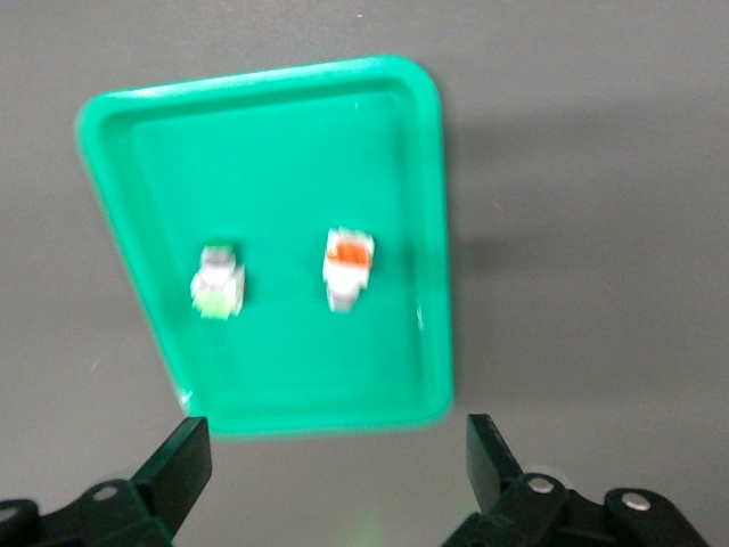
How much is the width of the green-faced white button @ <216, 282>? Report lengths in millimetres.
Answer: 44 millimetres.
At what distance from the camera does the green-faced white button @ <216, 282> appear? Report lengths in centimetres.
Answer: 37.6 centimetres.
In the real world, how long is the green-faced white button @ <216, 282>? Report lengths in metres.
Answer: 0.064 metres.
